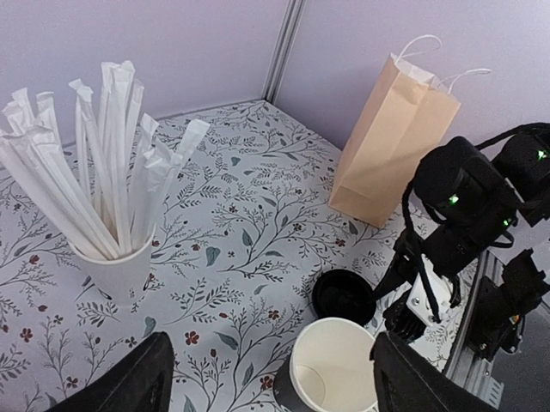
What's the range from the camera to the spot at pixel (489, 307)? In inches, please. 15.6 inches
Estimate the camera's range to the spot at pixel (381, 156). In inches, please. 17.3 inches
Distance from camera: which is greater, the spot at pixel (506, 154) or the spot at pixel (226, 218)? the spot at pixel (226, 218)
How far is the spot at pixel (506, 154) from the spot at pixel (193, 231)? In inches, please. 15.9 inches
